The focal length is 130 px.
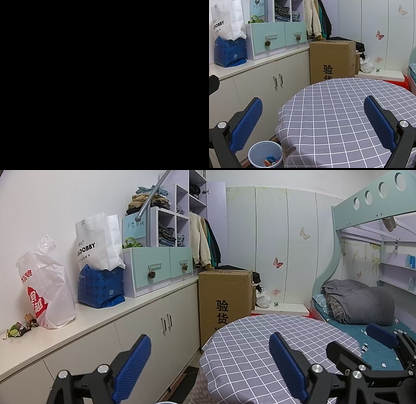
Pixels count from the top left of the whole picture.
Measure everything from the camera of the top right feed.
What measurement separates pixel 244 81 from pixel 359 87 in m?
0.699

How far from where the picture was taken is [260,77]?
0.887 meters

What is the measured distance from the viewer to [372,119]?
94mm

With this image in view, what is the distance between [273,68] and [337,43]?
2.141 feet

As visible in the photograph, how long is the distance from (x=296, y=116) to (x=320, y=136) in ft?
0.396

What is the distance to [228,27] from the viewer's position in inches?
27.54

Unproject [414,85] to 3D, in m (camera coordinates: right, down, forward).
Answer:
(1.179, 0.075, 1.174)

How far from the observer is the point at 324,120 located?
0.416 m

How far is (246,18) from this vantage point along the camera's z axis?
108.6 cm

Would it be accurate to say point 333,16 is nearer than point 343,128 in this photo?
No

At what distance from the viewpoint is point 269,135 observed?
1073 mm

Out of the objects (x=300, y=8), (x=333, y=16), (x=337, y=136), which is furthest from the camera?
(x=333, y=16)

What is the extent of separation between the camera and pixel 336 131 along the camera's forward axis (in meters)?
0.370

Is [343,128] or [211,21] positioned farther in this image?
[211,21]

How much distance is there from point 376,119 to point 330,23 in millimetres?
1752

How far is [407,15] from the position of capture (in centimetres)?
122.5

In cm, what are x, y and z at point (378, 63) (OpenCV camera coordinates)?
(95.5, -27.2, 169.8)
